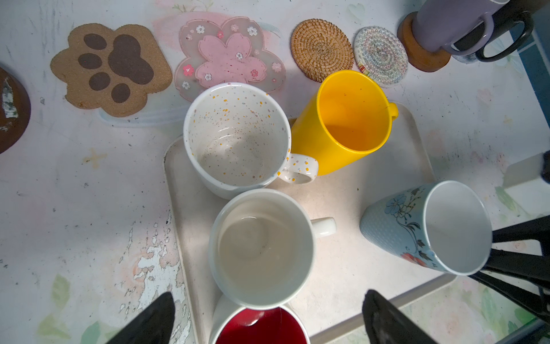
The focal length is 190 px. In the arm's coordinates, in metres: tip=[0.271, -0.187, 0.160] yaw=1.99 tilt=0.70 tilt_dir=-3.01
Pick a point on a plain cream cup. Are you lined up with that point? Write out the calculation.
Plain cream cup: at (262, 247)
Going straight down, the gripper lands at: (242, 251)
Error right in the image ≈ 0.024 m
Error up in the image ≈ 0.003 m
Image right, in the arm's axes = (cos(yaw), sin(yaw)) = (cos(1.99), sin(1.99)) = (-0.407, 0.913)
Image up, in the arm's axes = (-sin(yaw), cos(yaw)) = (-0.913, -0.407)
Move = error right × image right + error up × image up = 0.024 × (-0.407, 0.913) + 0.003 × (-0.913, -0.407) = (-0.013, 0.021) m
Target = tip + move = (0.271, -0.187) + (-0.013, 0.021) = (0.258, -0.166) m
Distance to move = √((-0.013)² + 0.021²) = 0.025 m
Lined up (within 0.02 m)? 0.025 ≥ 0.02, so no
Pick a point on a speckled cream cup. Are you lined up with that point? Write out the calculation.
Speckled cream cup: at (237, 134)
Going straight down, the gripper lands at: (242, 251)
Error right in the image ≈ -0.011 m
Error up in the image ≈ 0.136 m
Image right, in the arm's axes = (cos(yaw), sin(yaw)) = (cos(1.99), sin(1.99)) = (-0.407, 0.913)
Image up, in the arm's axes = (-sin(yaw), cos(yaw)) = (-0.913, -0.407)
Move = error right × image right + error up × image up = -0.011 × (-0.407, 0.913) + 0.136 × (-0.913, -0.407) = (-0.120, -0.065) m
Target = tip + move = (0.271, -0.187) + (-0.120, -0.065) = (0.151, -0.252) m
Distance to move = √((-0.120)² + (-0.065)²) = 0.136 m
Lined up (within 0.02 m)? 0.136 ≥ 0.02, so no
